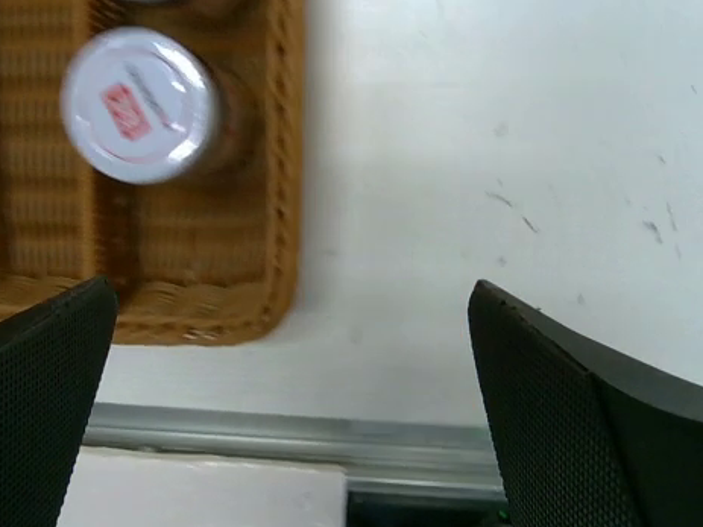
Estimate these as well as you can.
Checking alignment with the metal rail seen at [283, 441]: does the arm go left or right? Left
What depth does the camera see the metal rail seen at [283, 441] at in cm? 38 cm
